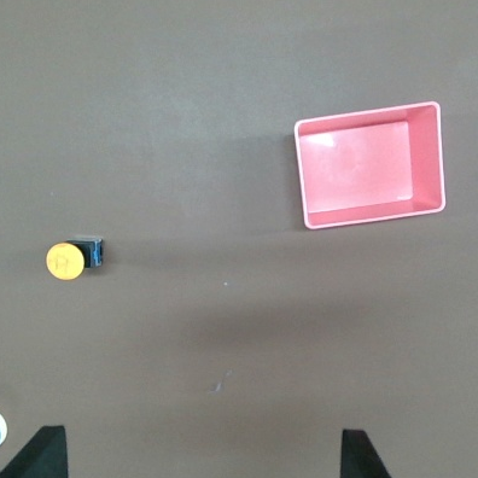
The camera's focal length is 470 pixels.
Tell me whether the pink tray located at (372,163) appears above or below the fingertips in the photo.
The pink tray located at (372,163) appears above the fingertips in the photo.

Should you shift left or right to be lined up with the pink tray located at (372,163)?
Going by the photo, right.

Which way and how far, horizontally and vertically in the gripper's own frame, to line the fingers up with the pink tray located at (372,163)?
Move 17 centimetres right and 14 centimetres up.

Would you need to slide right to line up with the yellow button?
nope

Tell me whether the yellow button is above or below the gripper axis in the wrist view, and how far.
Go 3 centimetres up.

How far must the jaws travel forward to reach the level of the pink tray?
39 centimetres along the approach axis.

